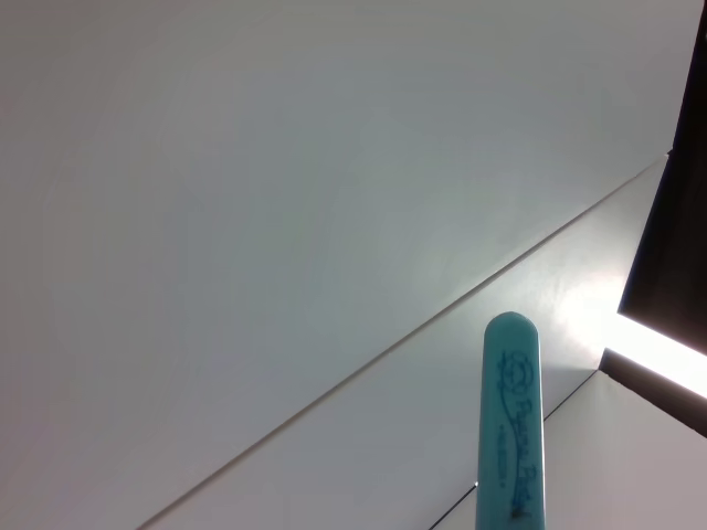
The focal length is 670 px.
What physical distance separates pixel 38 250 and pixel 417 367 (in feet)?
1.337

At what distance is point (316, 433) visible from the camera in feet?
1.908

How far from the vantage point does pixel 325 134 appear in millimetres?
414

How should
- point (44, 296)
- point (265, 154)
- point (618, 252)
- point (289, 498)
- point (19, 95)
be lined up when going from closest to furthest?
1. point (19, 95)
2. point (44, 296)
3. point (265, 154)
4. point (289, 498)
5. point (618, 252)

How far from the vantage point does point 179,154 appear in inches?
13.83

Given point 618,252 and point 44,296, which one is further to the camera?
point 618,252

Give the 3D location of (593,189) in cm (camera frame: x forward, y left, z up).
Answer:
(74.9, -27.3, 8.7)

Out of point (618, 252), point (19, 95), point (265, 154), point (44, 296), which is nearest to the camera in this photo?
point (19, 95)

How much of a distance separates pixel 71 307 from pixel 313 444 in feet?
0.958

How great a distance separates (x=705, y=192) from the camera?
2.194 meters

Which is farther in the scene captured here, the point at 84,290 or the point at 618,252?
the point at 618,252

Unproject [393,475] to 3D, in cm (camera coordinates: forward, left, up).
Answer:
(74.4, -5.3, -22.9)

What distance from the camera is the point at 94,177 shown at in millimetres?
328

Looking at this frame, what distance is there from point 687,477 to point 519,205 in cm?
57.5

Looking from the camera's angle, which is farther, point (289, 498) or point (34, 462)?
point (289, 498)

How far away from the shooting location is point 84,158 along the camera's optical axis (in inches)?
12.59

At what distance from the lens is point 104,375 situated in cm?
38.8

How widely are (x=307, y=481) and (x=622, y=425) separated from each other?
645 mm

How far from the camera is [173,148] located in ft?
1.141

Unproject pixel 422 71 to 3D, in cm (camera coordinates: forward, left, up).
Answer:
(44.5, -5.0, 13.0)

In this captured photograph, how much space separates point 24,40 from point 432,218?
336 millimetres

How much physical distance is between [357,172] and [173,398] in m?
0.190

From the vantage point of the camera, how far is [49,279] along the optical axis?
1.108 ft
